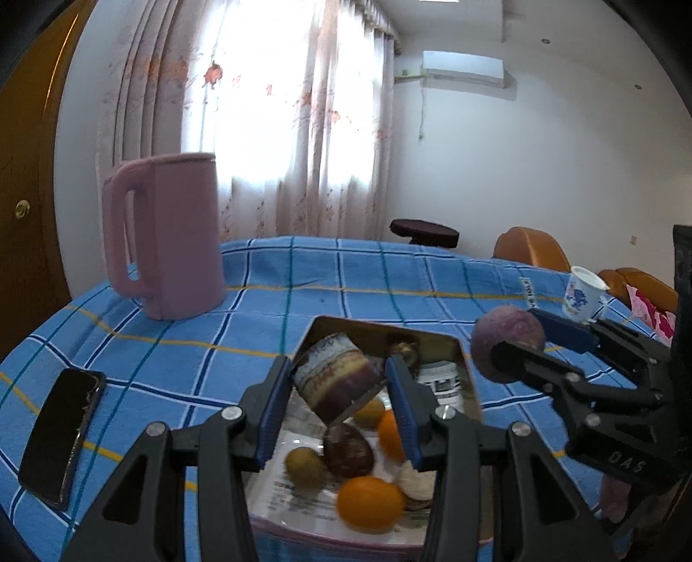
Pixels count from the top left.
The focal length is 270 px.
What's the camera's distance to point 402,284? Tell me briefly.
From where the picture was taken, point 402,284 is about 16.8 inches away.
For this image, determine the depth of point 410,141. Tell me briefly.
The estimated depth of point 410,141 from the camera is 87.8 inches.
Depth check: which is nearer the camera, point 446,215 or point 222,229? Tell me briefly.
Point 446,215 and point 222,229 differ in depth, and the closer of them is point 222,229.
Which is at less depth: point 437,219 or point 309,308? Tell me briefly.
Looking at point 437,219 and point 309,308, what sits nearer the lens is point 309,308.
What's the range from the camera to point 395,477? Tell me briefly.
Point 395,477 is at a depth of 5.3 inches.
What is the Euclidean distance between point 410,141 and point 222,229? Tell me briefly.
The distance from point 410,141 to point 222,229 is 82.9 inches.
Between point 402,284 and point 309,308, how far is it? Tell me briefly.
Point 309,308 and point 402,284 are 6.4 inches apart.
